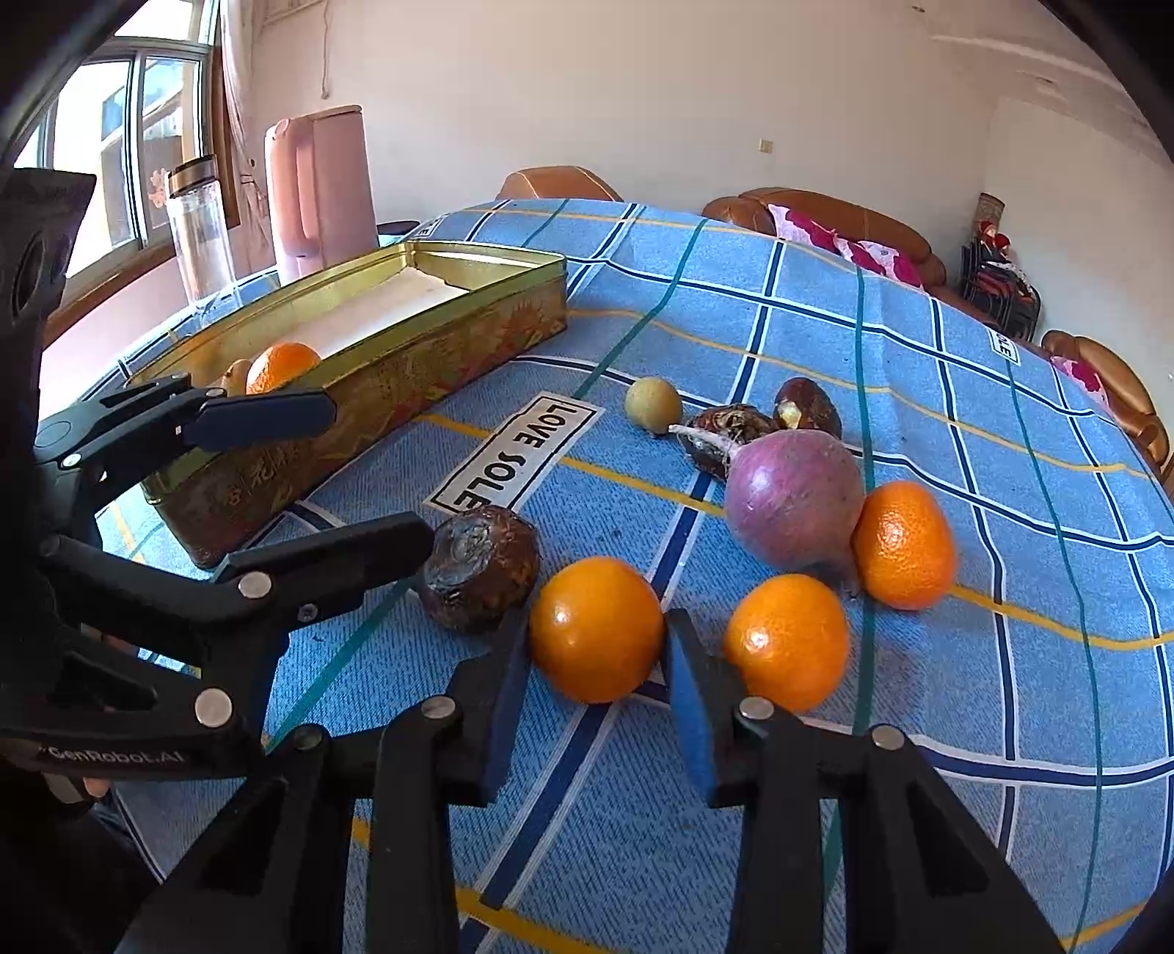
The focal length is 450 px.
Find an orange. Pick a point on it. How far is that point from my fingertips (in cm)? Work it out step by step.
Where the fingertips would meet: at (596, 629), depth ≈ 12.9 cm
Orange: at (596, 624), depth ≈ 10.3 cm
Ahead = object depth − fingertip depth = 10.3 − 12.9 = -2.6 cm
Right of the fingertips ≈ 0.0 cm
Down from the fingertips ≈ -0.9 cm
Straight-line distance = √(ahead² + right² + down²) = √((-2.6)² + 0.0² + (-0.9)²) = 2.8 cm
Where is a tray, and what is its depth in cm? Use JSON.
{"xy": [213, 501], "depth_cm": 13.5}
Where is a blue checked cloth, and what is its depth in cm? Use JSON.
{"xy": [588, 869], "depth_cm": 8.4}
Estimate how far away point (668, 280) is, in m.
0.340
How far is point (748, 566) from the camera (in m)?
0.155
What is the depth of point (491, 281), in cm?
32.2
